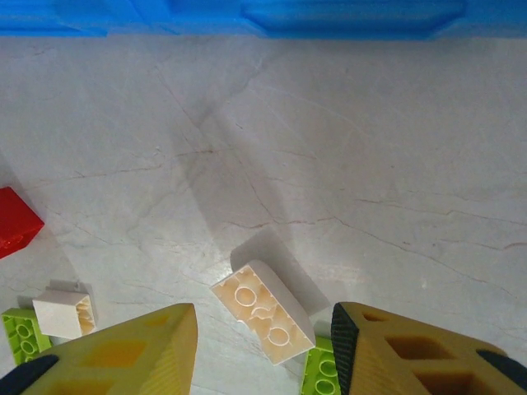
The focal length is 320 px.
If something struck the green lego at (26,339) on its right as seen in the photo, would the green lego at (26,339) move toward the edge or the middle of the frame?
The edge.
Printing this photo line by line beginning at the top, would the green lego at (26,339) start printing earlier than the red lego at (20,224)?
No.
